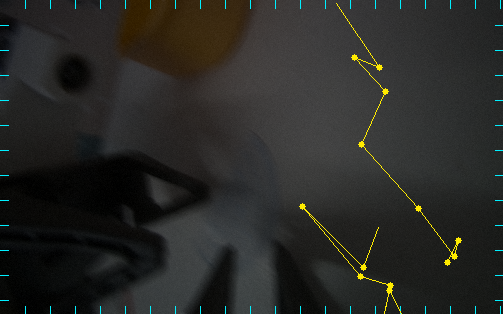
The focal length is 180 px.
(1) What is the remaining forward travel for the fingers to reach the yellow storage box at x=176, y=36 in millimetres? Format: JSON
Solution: {"result_mm": 88}
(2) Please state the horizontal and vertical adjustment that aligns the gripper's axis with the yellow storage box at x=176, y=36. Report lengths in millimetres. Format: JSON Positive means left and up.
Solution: {"left_mm": 56, "up_mm": 103}
